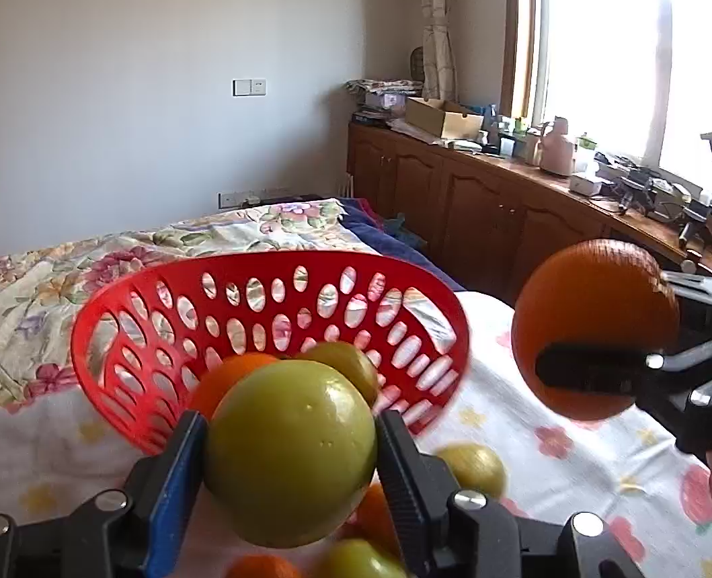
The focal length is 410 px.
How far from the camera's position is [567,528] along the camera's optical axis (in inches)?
2.62

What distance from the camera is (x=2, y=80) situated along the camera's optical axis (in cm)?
112.1

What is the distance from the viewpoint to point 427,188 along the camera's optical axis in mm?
1810

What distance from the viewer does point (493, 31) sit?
5.415ft

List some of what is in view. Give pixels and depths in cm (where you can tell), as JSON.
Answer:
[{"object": "yellowish-green fruit", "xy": [476, 468], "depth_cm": 20.4}, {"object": "table", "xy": [600, 461], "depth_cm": 27.9}, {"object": "red basket", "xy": [136, 352], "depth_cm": 25.5}, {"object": "large green apple", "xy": [291, 453], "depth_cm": 8.8}, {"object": "greenish fruit", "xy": [348, 363]}]

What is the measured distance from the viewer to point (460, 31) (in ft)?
5.92

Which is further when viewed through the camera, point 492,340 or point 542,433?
point 492,340

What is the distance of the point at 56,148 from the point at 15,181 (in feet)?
0.82

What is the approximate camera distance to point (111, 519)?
0.189 ft

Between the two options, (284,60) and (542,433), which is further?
(284,60)

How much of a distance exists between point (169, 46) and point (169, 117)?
354 mm

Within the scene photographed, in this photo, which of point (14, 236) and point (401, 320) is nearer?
point (401, 320)

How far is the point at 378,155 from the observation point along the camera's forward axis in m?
2.05

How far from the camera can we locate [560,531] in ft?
0.23

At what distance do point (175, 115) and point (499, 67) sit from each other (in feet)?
5.11

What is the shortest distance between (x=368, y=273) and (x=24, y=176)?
1.90 m

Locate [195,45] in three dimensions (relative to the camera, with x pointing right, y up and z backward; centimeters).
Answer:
(-69.3, 115.0, -157.0)

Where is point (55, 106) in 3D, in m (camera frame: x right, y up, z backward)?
(-1.282, 0.850, -1.337)
